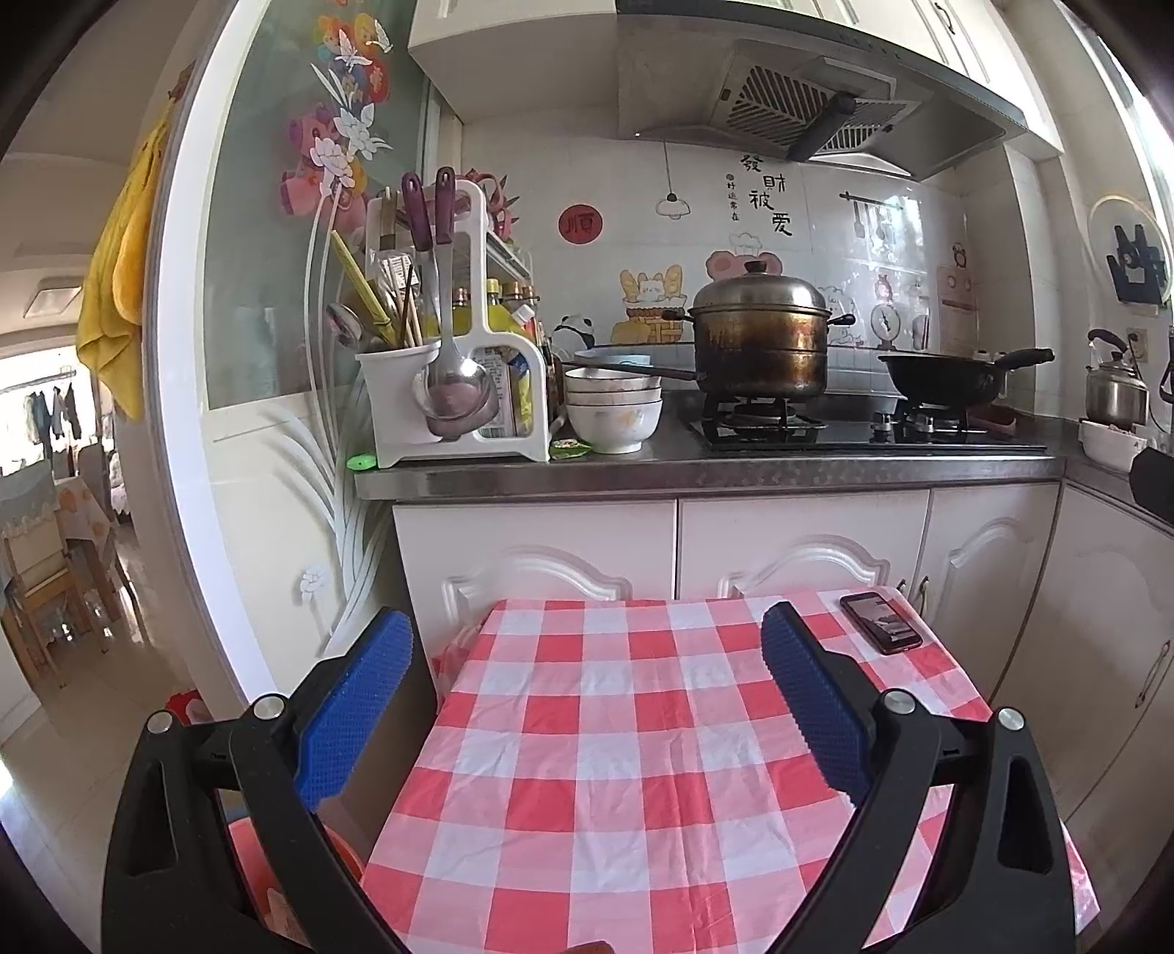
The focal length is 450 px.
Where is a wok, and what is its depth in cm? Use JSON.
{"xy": [946, 370], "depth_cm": 63.1}
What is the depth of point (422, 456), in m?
0.579
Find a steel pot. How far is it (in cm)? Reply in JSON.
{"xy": [759, 338], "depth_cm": 66.7}
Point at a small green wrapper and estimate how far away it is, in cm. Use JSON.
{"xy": [571, 448], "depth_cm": 57.5}
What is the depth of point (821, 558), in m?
0.591
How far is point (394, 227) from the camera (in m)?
0.478
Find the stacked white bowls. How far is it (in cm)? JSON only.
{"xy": [615, 412], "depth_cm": 55.8}
